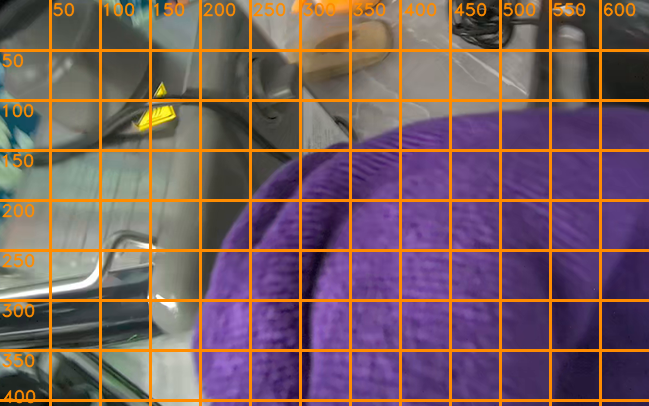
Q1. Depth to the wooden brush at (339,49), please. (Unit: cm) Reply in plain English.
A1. 49.3 centimetres from the camera.

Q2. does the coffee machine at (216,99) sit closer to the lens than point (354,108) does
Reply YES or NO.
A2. YES

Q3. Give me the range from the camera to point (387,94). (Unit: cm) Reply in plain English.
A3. Roughly 48.0 centimetres.

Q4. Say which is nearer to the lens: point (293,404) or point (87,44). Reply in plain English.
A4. Point (293,404).

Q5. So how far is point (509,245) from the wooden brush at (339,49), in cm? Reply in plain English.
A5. That's roughly 48.8 centimetres.

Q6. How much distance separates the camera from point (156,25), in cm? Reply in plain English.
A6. About 25.1 centimetres.

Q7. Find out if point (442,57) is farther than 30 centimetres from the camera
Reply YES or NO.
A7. YES

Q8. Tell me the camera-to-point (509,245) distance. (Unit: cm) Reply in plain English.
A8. Point (509,245) sits about 5.1 centimetres away.

